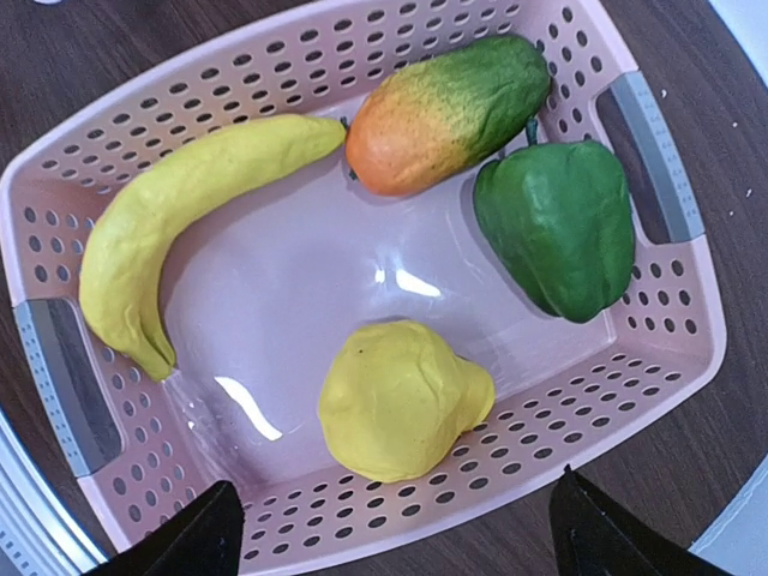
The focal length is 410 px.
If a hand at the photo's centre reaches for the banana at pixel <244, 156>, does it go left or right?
Left
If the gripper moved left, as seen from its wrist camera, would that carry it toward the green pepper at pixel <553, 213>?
No
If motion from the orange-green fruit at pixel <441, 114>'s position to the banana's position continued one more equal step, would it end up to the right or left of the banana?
Left
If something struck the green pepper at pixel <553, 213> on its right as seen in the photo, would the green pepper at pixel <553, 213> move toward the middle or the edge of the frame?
The middle
